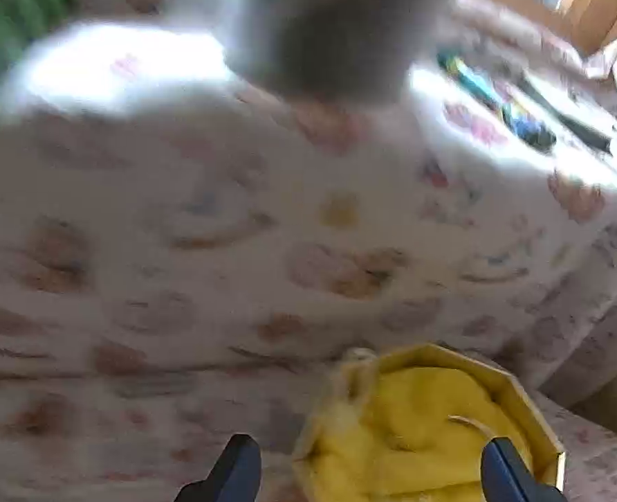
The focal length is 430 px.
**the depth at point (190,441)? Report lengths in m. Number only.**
0.184

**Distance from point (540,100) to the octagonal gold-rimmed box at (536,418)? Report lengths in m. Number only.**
0.174

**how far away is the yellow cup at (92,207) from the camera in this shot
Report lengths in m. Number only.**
Not found

